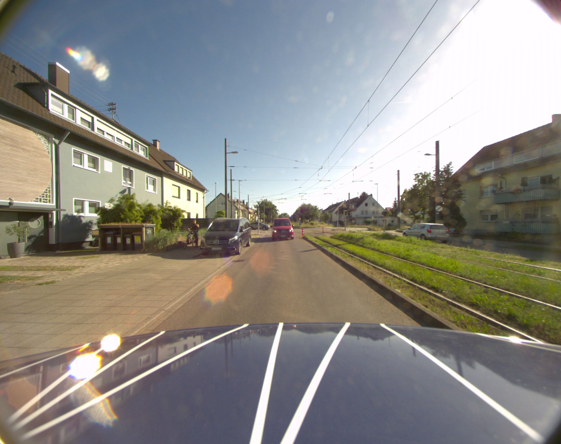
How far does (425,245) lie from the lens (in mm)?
12104

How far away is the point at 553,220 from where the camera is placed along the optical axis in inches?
643

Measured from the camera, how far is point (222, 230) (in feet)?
37.7

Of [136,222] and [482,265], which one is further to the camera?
[136,222]

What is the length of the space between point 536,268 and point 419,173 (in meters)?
48.8

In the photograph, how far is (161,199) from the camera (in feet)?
64.7

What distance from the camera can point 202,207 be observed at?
29.7 meters

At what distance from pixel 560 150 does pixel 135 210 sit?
3291 centimetres

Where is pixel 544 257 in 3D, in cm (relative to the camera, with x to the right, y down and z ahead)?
(1299, 161, 973)

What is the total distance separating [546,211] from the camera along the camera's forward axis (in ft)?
56.1

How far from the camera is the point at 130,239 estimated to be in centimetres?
1068

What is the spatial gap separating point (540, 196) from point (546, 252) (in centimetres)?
970

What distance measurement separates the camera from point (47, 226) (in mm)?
10246

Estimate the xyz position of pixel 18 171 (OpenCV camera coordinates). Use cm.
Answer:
(-1201, -241, 900)

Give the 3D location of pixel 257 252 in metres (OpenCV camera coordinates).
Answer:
(-1.39, 1.62, 11.47)

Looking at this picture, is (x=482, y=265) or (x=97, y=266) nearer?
(x=482, y=265)

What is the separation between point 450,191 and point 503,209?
4891 mm

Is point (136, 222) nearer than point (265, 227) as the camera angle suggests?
Yes

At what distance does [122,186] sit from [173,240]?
797 cm

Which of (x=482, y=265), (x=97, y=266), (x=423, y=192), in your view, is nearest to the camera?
(x=482, y=265)

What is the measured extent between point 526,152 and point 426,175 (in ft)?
97.2

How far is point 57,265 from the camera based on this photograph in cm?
770

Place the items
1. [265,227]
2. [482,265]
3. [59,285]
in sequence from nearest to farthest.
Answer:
[59,285], [482,265], [265,227]
